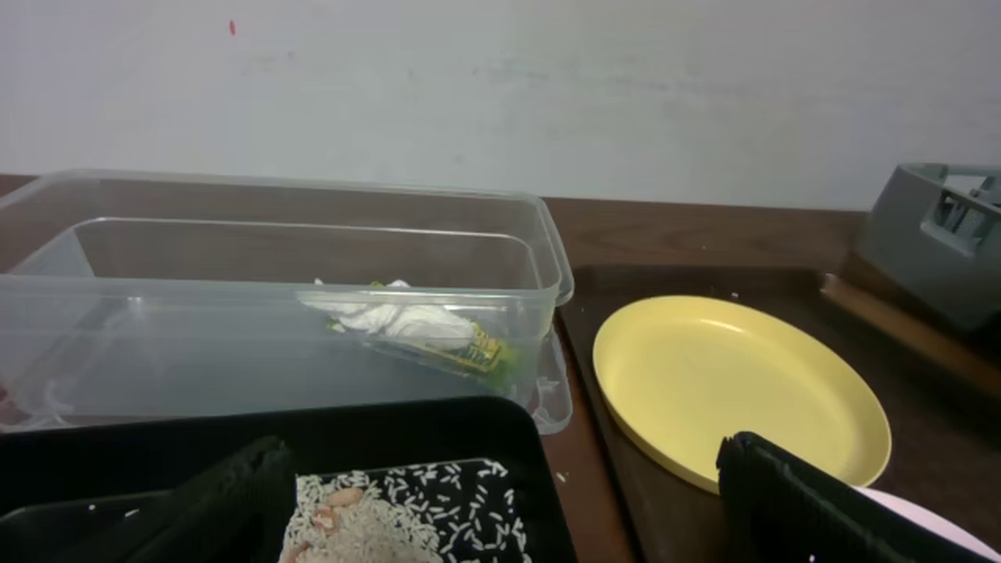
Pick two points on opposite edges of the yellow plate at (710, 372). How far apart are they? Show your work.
True size ≈ 17.4 cm
Opposite edges: (606, 397), (867, 386)
Size in the image = √((867 - 606)² + (397 - 386)²) = 261 px
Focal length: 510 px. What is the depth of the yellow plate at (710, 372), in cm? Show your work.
Depth = focal length · true size / size in the image = 510 · 17.4 / 261 = 34.0 cm
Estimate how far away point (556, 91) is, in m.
0.549
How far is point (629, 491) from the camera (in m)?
0.271
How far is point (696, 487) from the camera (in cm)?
28.0
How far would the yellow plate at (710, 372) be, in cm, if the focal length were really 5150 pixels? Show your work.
Depth = focal length · true size / size in the image = 5150 · 17.4 / 261 = 343.3 cm
